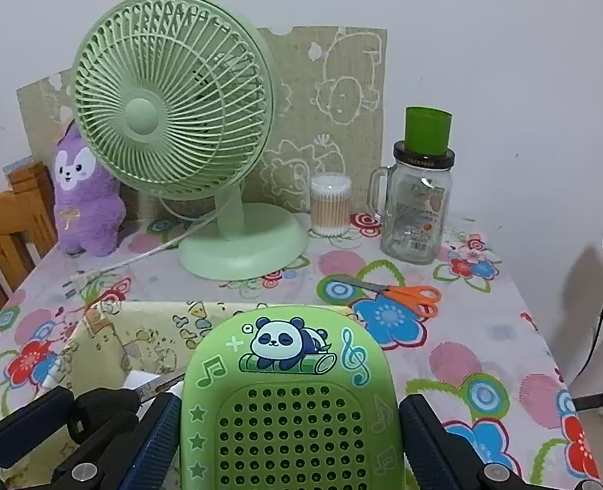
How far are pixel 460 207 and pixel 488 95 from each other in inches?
7.63

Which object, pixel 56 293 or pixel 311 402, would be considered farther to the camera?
pixel 56 293

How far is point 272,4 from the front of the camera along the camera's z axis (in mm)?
408

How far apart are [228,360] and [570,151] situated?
642mm

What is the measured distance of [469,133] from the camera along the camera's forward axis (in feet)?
1.609

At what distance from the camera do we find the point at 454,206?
55.5 centimetres

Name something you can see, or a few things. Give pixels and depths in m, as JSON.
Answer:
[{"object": "box", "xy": [101, 339], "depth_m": 0.237}, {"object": "green panda speaker", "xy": [291, 432], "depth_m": 0.101}]

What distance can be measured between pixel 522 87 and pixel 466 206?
0.737 feet

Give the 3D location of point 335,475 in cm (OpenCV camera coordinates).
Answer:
(1.1, 6.9, 9.3)

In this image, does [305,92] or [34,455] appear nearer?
[34,455]

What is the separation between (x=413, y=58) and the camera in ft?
1.446

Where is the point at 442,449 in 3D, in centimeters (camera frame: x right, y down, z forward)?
(3.7, 5.0, 7.6)

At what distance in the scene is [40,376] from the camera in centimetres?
29.3

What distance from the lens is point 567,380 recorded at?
0.572m

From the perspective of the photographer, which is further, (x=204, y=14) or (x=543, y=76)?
(x=543, y=76)

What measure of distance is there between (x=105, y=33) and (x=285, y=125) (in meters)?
0.295

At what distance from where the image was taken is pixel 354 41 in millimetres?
435

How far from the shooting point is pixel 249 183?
1.810 feet
